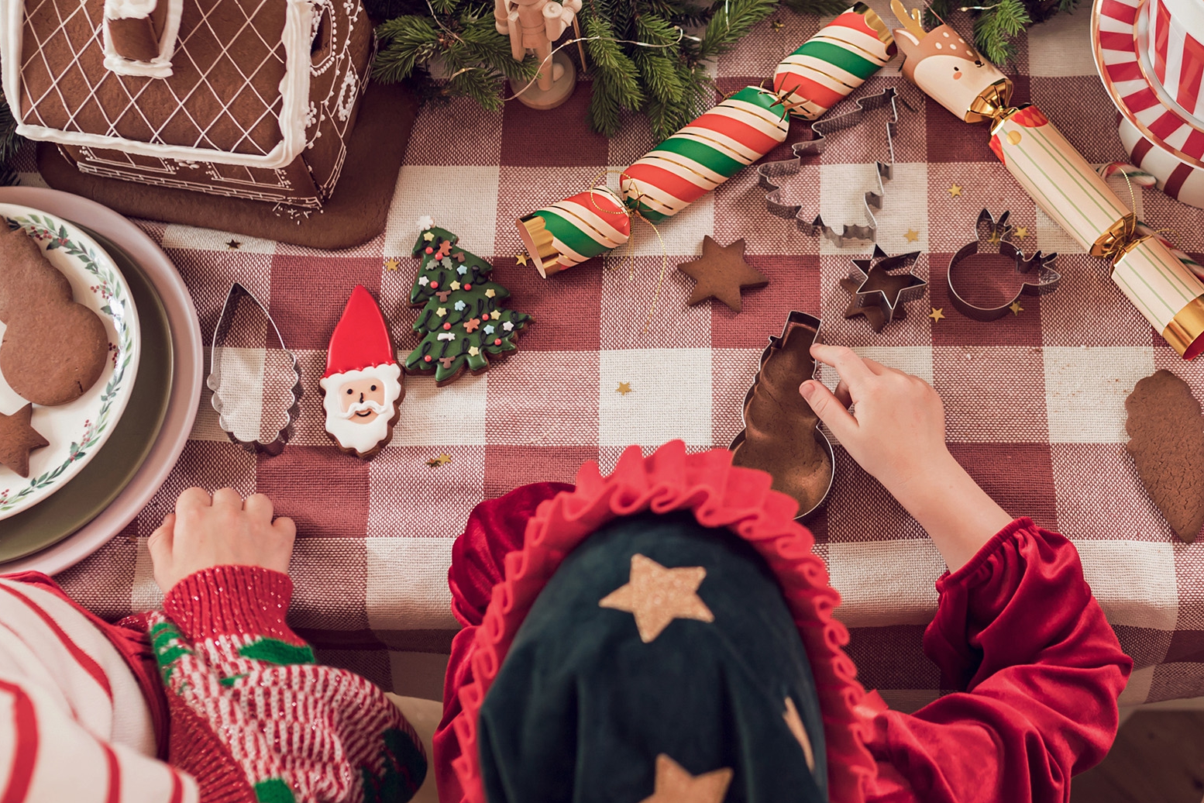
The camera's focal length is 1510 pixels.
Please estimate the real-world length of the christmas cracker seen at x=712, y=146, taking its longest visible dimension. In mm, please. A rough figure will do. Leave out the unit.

253

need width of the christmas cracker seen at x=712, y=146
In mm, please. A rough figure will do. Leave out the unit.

40

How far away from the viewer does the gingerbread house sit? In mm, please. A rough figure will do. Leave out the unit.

832

